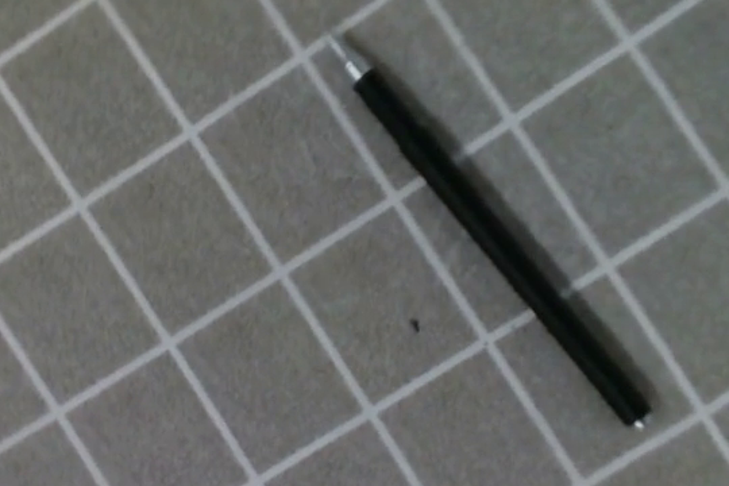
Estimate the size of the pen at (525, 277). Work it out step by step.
Physical size ≈ 15.1 cm
Edges: (333, 39), (643, 423)
Size in the image = √((643 - 333)² + (423 - 39)²) = 494 px
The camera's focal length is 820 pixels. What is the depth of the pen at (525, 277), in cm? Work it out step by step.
Depth = focal length × physical size / size in the image = 820 × 15.1 / 494 = 25.1 cm
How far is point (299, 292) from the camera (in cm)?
24.8
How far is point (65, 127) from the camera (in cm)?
24.7
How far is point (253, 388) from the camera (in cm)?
24.6
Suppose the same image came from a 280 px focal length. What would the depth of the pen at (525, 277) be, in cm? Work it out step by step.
Depth = focal length × physical size / size in the image = 280 × 15.1 / 494 = 8.6 cm
